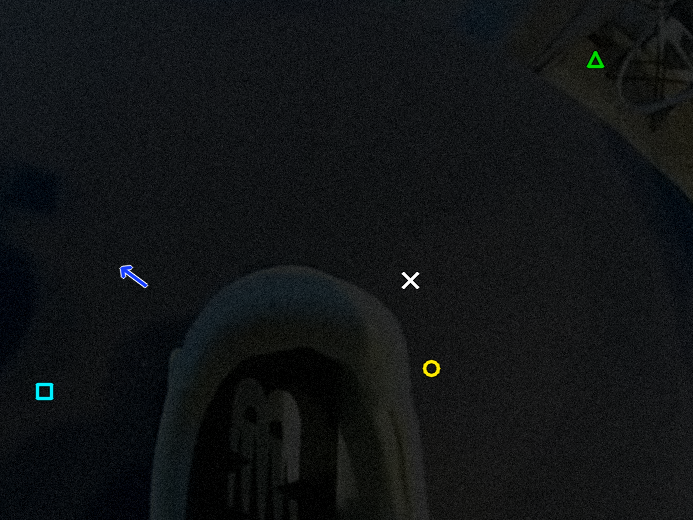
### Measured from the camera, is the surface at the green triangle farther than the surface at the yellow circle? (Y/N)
Y

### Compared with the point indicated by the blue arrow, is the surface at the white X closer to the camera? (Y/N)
N

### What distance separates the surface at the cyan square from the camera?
16.0 cm

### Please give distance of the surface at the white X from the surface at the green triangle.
224.5 cm

